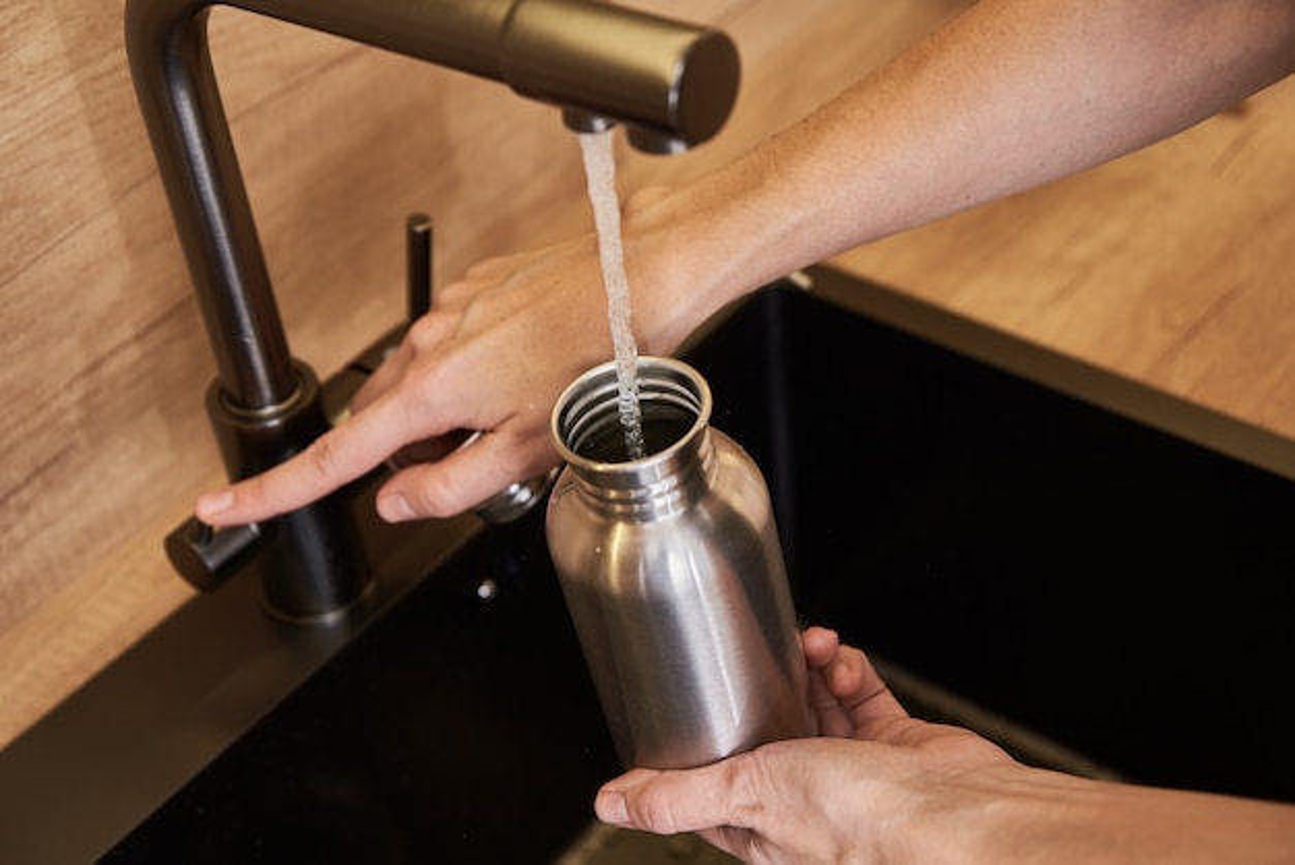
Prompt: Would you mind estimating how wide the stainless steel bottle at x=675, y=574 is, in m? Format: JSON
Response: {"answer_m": 0.071}

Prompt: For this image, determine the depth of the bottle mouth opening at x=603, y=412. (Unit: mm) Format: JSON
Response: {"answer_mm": 823}

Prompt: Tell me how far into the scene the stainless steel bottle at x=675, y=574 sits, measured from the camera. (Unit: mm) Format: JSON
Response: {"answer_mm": 803}

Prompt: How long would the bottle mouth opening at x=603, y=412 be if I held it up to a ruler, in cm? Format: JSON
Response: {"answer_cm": 5.3}

